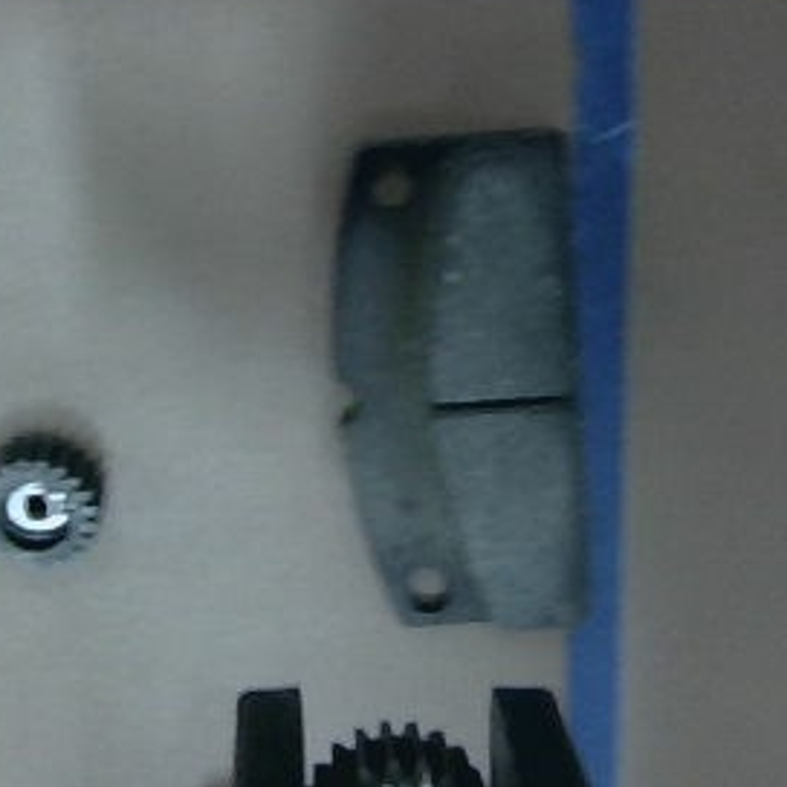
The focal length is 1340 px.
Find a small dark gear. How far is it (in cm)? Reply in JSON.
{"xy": [41, 487], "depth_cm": 23.1}
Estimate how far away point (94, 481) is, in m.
0.236
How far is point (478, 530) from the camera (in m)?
0.230
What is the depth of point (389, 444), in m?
0.231
